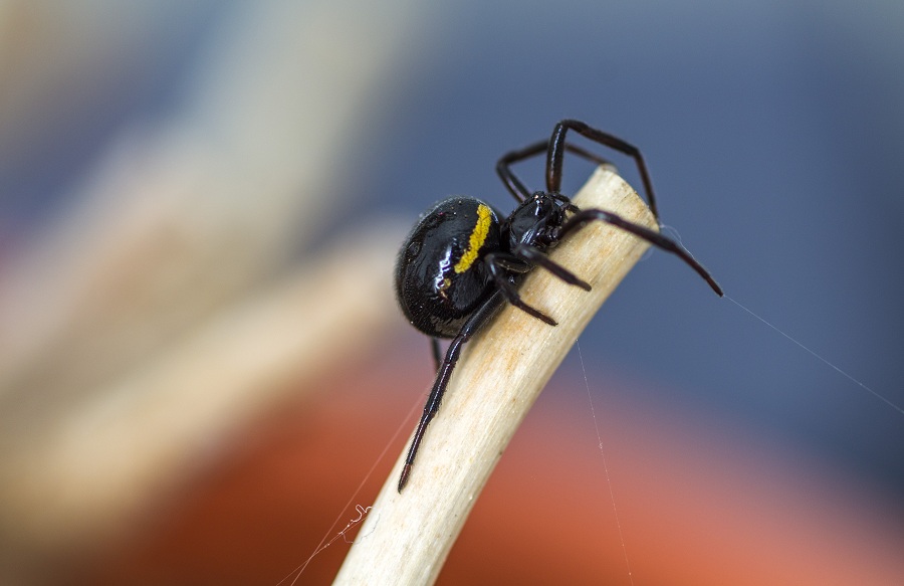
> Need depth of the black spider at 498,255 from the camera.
The black spider at 498,255 has a depth from the camera of 7.4 centimeters.
